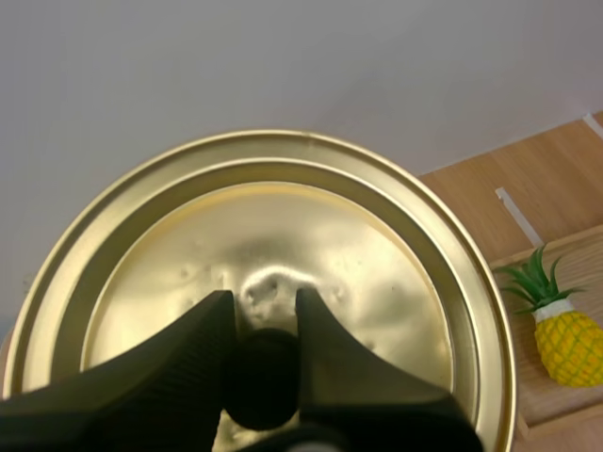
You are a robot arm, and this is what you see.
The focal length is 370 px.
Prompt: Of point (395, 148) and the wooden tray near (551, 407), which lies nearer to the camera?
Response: the wooden tray near (551, 407)

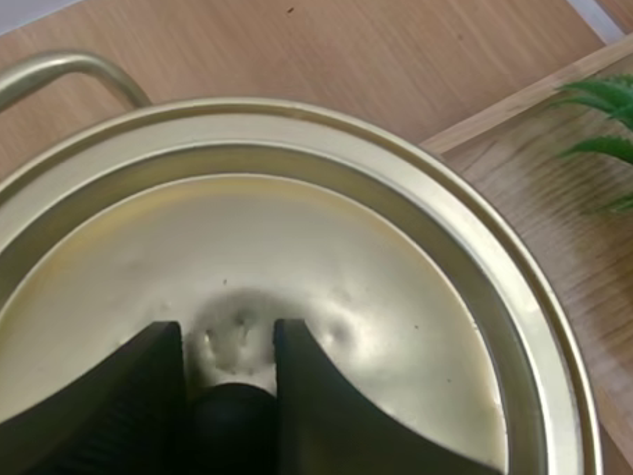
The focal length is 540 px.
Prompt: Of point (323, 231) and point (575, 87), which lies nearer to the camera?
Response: point (323, 231)

